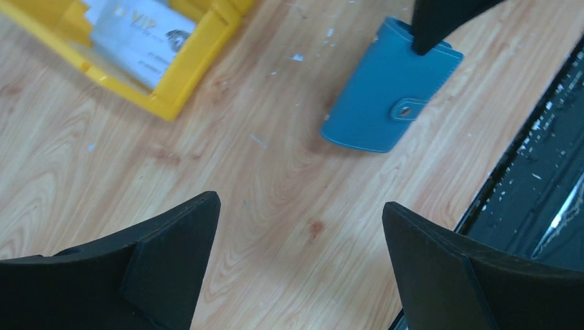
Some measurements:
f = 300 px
To remove the part of the yellow tray @ (175,103) from the shot by discarding one half, left or right, which half goes?
left
Which of the gripper's sides, left or right, faces the pale printed card @ (131,35) from the wrist camera's view?
left
Going by the picture, should the yellow tray @ (175,103) be shifted left or right to make it less off-centre?
right
